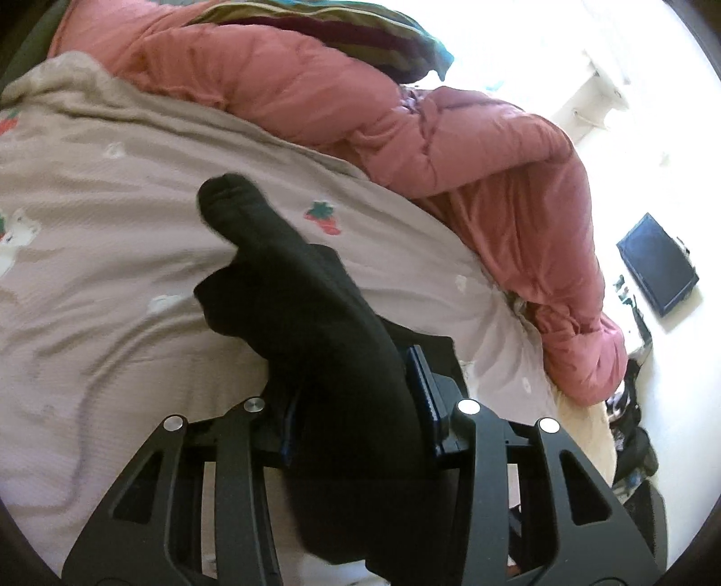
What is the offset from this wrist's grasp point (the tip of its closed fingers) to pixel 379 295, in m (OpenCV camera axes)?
(0.023, -0.025, 0.211)

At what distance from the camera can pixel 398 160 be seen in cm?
42.9

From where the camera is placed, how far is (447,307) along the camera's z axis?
434mm

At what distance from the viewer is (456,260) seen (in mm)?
532

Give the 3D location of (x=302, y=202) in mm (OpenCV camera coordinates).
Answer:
(-79, -117, 363)

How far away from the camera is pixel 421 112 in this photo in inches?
17.10

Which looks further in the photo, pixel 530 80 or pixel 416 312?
pixel 530 80

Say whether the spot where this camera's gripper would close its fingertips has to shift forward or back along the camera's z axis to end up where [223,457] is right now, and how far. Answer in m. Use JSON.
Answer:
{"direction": "back", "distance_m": 0.079}

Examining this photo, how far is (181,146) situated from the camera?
278 mm

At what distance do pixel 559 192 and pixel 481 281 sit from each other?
0.254m

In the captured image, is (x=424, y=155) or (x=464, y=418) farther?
(x=424, y=155)

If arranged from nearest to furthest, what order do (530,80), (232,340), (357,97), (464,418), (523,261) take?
(464,418) → (232,340) → (357,97) → (523,261) → (530,80)

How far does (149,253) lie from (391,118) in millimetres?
415

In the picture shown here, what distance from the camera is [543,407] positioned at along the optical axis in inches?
17.18

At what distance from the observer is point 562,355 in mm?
523

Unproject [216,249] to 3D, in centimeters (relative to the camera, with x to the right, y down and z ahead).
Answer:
(-13.7, -3.6, 23.8)

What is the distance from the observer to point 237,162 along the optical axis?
1.061ft

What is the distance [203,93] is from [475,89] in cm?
49.9

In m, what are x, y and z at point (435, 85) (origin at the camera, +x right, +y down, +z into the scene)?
(0.164, -0.444, 0.475)

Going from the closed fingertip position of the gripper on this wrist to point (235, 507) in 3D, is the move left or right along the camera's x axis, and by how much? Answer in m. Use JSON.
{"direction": "left", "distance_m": 0.024}

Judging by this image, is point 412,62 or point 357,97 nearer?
point 357,97

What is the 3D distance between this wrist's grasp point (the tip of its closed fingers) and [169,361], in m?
0.149

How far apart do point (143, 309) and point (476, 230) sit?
1.966 ft

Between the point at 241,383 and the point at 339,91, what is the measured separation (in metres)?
0.420

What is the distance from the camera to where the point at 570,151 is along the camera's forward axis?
34.2 cm

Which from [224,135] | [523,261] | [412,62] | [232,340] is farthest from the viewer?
[523,261]

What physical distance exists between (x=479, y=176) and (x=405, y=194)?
14.9 centimetres
